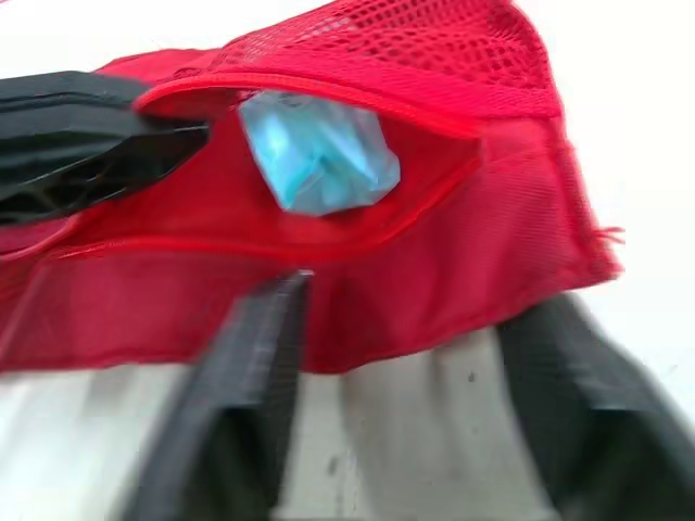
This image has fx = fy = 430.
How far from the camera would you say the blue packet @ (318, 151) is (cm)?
about 11.5 cm
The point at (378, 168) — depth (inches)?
about 4.6 in
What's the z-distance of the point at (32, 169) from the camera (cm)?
about 9.6 cm
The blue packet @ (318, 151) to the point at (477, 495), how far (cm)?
about 9.0 cm
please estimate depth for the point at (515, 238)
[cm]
about 7.9 cm
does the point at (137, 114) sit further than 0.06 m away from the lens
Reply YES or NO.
YES
